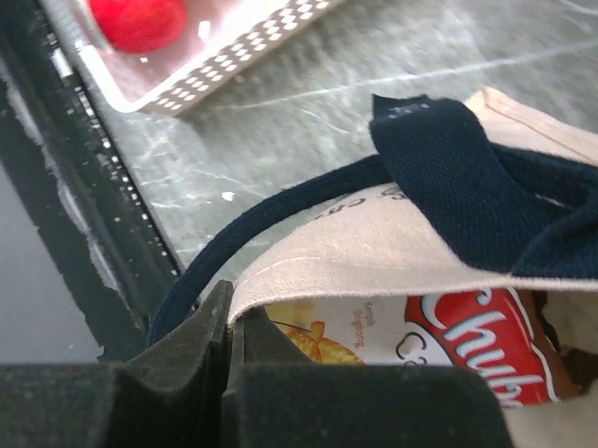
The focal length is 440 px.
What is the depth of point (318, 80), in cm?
38.0
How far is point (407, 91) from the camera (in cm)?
36.5
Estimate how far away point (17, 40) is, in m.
0.440
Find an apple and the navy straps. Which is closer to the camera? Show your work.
Apple: pixel (139, 20), depth ≈ 34.9 cm
Navy straps: pixel (511, 195), depth ≈ 12.4 cm
Compare the depths: 12.4 < 34.9
Closer: navy straps
